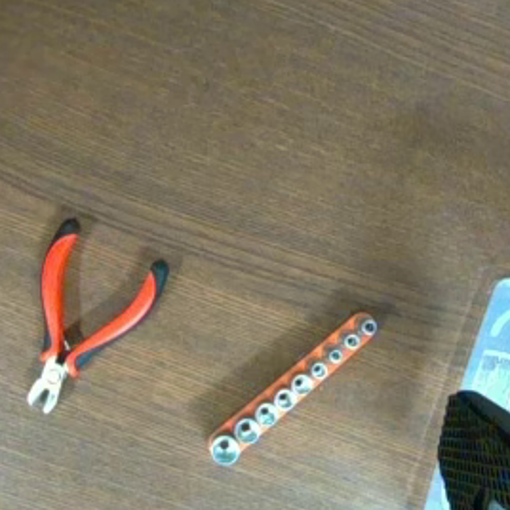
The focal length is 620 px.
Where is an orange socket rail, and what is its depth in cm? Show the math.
Position in the image: (292, 389)
Edge pixels: (213, 456), (372, 319)
Size in pixels = √((372 − 213)² + (456 − 319)²) = 210 px
True size ≈ 12.3 cm
Depth = focal length × true size ÷ size in pixels = 620 × 12.3 ÷ 210 = 36.3 cm
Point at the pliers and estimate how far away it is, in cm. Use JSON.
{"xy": [63, 360], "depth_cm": 35.7}
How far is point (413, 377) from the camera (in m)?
0.37
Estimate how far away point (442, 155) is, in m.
0.39
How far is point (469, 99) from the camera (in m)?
0.40
